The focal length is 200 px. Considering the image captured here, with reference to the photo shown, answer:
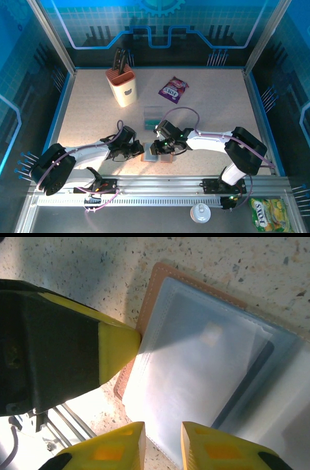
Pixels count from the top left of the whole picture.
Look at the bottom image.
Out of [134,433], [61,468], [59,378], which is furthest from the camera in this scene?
[59,378]

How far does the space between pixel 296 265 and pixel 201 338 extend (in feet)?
0.17

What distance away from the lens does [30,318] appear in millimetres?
90

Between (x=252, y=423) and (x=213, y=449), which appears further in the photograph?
(x=252, y=423)

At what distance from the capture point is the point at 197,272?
0.11 m

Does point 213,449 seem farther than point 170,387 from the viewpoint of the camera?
No

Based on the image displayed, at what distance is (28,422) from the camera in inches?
11.83

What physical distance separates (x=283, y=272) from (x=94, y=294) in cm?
12.9

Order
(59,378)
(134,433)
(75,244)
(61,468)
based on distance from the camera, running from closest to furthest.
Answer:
(61,468) → (134,433) → (59,378) → (75,244)

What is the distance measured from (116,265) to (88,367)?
0.257ft

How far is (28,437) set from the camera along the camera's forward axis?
0.32 metres

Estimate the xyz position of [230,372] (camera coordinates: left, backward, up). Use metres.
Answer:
(-0.036, -0.097, -0.009)

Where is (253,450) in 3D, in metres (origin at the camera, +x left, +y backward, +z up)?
(-0.031, -0.062, -0.031)

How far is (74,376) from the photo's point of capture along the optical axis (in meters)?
0.10

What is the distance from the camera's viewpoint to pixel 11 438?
0.39 meters

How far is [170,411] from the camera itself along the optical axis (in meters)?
0.12

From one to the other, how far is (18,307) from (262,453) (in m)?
0.11

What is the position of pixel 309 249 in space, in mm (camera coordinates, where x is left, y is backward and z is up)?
(-62, -79, 42)

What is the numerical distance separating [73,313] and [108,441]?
60mm

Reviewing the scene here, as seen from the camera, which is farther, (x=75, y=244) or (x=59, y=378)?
(x=75, y=244)

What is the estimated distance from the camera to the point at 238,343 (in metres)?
0.09

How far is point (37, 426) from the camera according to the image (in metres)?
0.28

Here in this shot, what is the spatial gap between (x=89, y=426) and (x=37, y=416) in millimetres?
108
